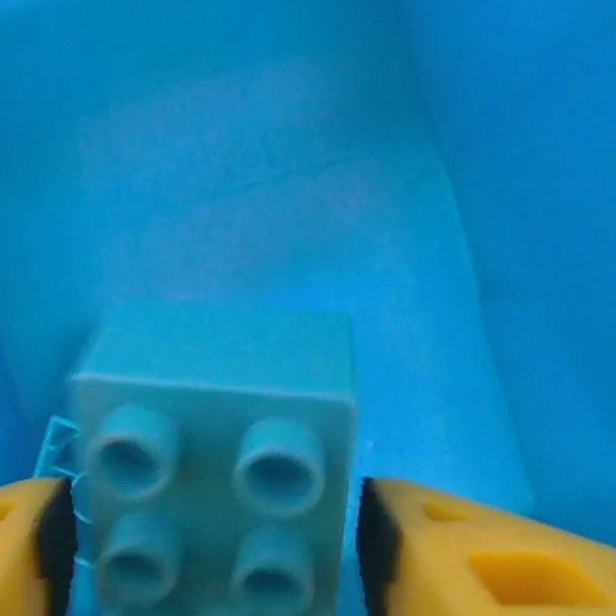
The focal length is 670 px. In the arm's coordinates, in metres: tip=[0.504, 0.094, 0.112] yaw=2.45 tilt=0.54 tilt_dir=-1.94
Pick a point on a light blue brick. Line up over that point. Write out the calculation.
Light blue brick: at (213, 488)
Spot straight below the gripper: (218, 509)
Offset right in the image ≈ 0.001 m
Offset up in the image ≈ 0.006 m
Image right, in the arm's axes = (cos(yaw), sin(yaw)) = (cos(2.45), sin(2.45)) = (-0.770, 0.638)
Image up, in the arm's axes = (-sin(yaw), cos(yaw)) = (-0.638, -0.770)
Move = offset right · image right + offset up · image up = 0.001 · (-0.770, 0.638) + 0.006 · (-0.638, -0.770) = (-0.005, -0.004) m
Goal = tip + move = (0.504, 0.094) + (-0.005, -0.004) = (0.499, 0.090) m
Length of the move = √((-0.005)² + (-0.004)²) = 0.006 m
Already lined up (within 0.02 m)? 0.006 < 0.02, so yes
